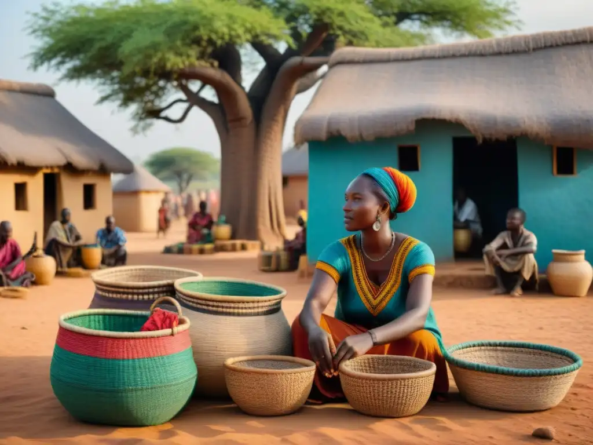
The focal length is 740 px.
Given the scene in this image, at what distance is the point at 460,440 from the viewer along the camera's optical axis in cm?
350

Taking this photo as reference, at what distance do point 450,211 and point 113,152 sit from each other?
790cm

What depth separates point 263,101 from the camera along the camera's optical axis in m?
18.0

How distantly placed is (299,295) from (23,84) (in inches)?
358

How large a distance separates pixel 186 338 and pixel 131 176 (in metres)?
23.3

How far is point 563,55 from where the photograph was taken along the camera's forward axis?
1073 cm

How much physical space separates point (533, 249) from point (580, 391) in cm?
469

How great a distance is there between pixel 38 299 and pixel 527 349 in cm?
679

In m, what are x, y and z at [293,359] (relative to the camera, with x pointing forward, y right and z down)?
(4.11, -0.01, 0.76)

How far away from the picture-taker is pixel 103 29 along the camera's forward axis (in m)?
16.5

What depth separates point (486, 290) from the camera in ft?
31.7

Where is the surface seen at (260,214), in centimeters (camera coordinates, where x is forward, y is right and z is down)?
(1764, -87, -20)

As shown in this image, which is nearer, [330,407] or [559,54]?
[330,407]

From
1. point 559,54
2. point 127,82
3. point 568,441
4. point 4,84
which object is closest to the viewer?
point 568,441

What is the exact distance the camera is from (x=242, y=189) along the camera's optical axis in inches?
697

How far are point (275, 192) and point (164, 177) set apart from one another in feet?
157

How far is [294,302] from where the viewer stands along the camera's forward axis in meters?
8.91

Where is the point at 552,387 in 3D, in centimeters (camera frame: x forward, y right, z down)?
(394, 136, 88)

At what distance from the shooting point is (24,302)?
9.09 m

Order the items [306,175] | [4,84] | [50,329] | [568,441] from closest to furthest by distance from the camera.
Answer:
1. [568,441]
2. [50,329]
3. [4,84]
4. [306,175]

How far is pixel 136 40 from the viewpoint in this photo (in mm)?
14469

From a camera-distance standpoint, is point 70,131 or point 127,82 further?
point 127,82

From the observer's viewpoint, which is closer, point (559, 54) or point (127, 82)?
point (559, 54)
